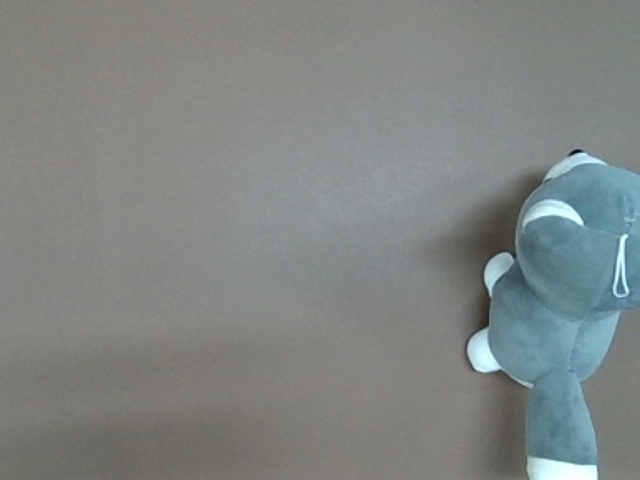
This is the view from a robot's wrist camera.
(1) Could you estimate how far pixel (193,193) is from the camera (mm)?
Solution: 597 millimeters.
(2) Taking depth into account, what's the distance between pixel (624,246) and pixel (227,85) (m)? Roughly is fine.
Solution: 0.36 meters.
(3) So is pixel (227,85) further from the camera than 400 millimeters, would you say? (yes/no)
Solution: Yes.
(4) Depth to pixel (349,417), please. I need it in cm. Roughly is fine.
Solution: 60 centimeters.
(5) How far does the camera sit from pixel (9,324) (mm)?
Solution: 581 millimeters.
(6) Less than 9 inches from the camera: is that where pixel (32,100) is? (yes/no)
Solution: No.
